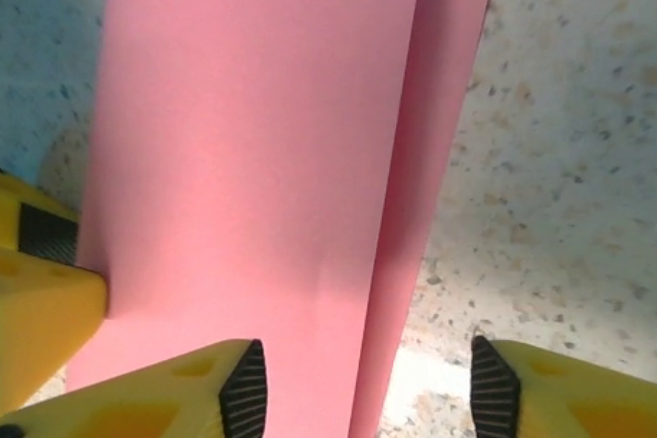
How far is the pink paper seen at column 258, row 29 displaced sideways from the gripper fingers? 2.5 cm to the left
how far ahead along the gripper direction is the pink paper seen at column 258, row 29 about 5.8 cm
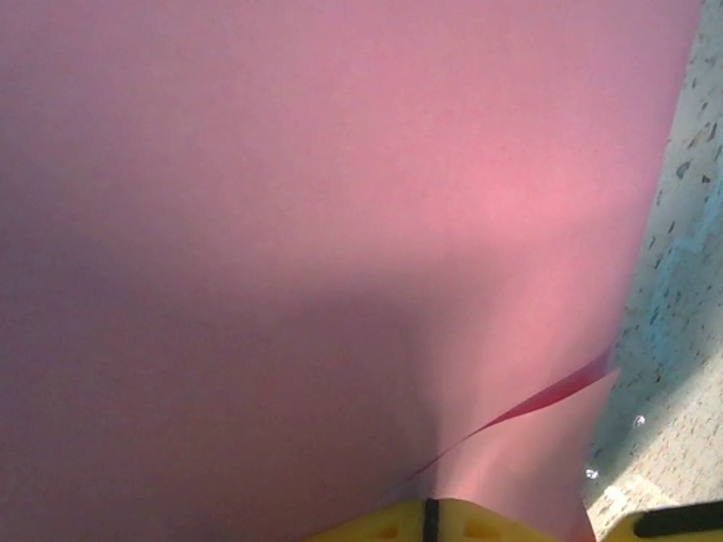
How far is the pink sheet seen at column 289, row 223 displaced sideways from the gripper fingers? 1.3 cm to the left
